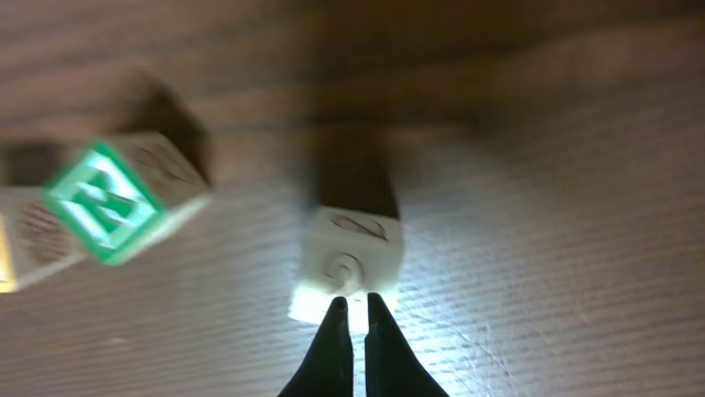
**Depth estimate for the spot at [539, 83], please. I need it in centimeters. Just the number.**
11.7

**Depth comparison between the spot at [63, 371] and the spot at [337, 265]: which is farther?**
spot at [63, 371]

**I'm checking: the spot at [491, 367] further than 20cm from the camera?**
nope

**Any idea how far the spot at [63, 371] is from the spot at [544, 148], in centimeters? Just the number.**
22.2

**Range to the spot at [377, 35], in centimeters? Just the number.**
11.8

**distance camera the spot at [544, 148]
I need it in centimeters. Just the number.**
12.1

